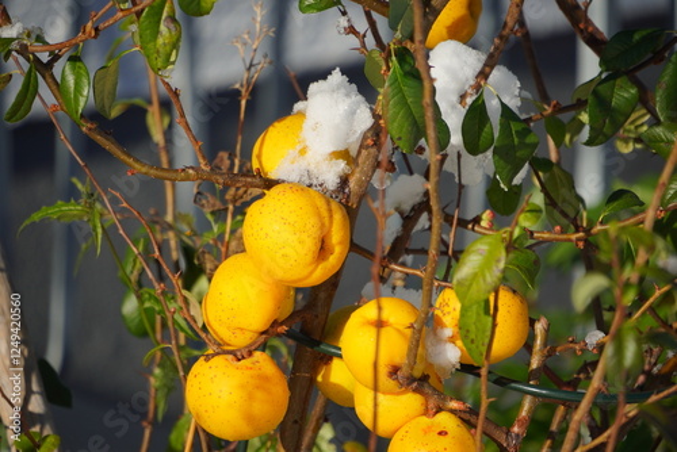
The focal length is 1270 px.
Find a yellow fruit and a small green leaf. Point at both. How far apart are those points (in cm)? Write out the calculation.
Yellow fruit: pixel (297, 234), depth ≈ 58.3 cm
Small green leaf: pixel (478, 291), depth ≈ 52.8 cm
Gap in the image plane ≈ 8.1 cm
Depth gap = 58.3 - 52.8 = 5.5 cm
Total distance = √(gap in the image plane² + depth gap²) = √(8.1² + 5.5²) = 9.8 cm
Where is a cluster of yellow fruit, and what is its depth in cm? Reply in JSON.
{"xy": [259, 301], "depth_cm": 61.3}
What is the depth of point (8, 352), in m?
0.80
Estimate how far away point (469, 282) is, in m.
0.53
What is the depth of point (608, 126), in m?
0.66
